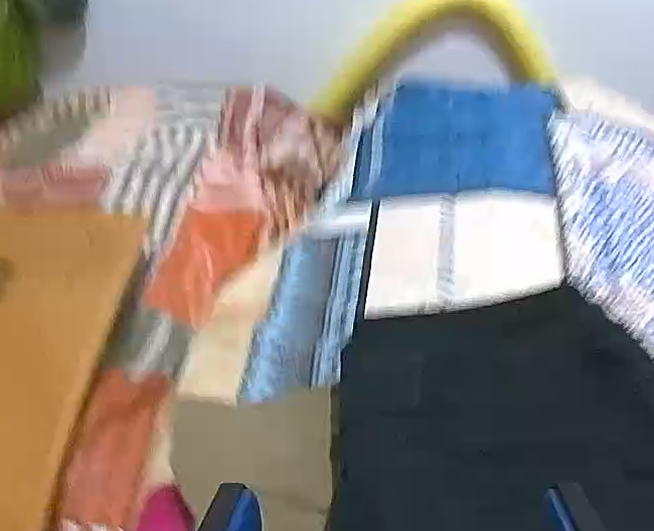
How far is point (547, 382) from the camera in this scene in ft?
1.101

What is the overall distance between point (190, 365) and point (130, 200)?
0.293m

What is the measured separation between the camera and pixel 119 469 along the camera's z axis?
0.456 m

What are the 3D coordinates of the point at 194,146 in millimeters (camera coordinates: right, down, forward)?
(-177, -160, 804)

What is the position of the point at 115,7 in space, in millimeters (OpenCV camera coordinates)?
(-520, -630, 1348)

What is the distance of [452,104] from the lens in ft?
2.213

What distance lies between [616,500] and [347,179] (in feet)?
1.476

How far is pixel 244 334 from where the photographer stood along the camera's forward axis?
1.680ft

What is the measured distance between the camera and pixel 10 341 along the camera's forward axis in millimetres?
494

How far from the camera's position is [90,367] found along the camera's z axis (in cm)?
47.9

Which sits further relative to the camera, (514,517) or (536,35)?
(536,35)

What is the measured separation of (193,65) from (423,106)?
2.994 feet

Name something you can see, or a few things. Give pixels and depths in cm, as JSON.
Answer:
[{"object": "dark pants", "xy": [497, 479], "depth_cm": 29.2}, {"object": "tan garment", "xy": [247, 449], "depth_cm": 34.2}]

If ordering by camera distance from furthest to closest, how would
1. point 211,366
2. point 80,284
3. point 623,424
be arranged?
point 80,284
point 211,366
point 623,424

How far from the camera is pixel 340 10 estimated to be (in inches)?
52.38

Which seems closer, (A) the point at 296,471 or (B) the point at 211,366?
(A) the point at 296,471

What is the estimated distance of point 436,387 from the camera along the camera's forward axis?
13.30 inches

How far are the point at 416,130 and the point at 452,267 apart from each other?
223mm
